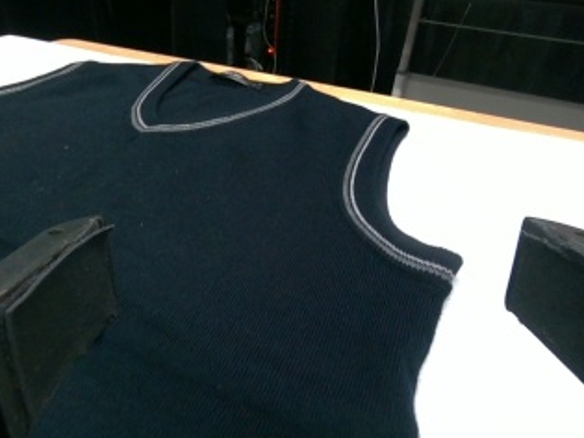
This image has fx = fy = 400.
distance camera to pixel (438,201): 28.0 cm
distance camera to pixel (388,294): 19.9 cm
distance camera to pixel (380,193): 27.6 cm
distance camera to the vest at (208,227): 23.1 cm
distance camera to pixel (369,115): 37.0 cm
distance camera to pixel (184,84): 42.7 cm
